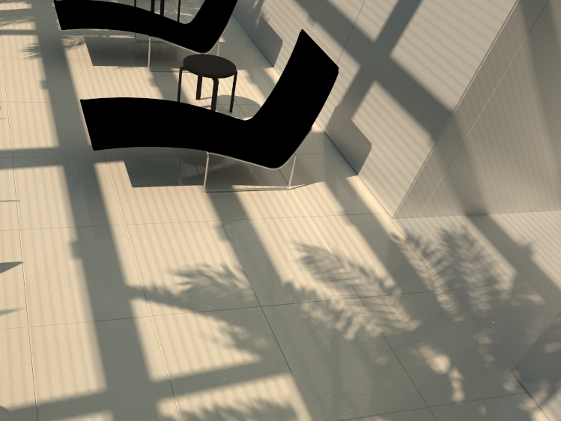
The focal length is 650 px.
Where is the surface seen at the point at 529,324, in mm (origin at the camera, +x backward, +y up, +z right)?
(-5193, -901, 1965)

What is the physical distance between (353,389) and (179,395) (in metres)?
1.16

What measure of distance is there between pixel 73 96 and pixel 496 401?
17.3 ft

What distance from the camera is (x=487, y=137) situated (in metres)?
6.03

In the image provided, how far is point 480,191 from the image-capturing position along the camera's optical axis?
6.38m

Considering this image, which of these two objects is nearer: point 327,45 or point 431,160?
point 431,160

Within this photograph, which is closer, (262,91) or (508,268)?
(508,268)

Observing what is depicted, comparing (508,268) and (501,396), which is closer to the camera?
(501,396)

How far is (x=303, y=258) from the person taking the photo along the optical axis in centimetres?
542

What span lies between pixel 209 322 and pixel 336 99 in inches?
142

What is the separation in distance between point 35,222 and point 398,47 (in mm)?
3692

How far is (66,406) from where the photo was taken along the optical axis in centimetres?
370

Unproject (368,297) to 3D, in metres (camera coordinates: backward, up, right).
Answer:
(-5.12, -0.68, 0.69)

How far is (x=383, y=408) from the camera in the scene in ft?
13.6

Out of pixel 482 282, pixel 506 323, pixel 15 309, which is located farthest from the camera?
pixel 482 282

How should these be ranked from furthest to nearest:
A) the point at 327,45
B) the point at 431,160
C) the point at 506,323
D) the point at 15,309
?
the point at 327,45 > the point at 431,160 > the point at 506,323 > the point at 15,309

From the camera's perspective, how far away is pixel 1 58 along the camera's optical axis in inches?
303

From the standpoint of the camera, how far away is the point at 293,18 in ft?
28.2

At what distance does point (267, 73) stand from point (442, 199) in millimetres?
3313

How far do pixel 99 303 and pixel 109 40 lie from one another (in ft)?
16.7

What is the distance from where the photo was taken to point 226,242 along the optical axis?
5.42 m

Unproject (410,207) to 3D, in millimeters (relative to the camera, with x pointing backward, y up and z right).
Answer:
(-6196, 11, 1189)

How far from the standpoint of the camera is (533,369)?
4514mm
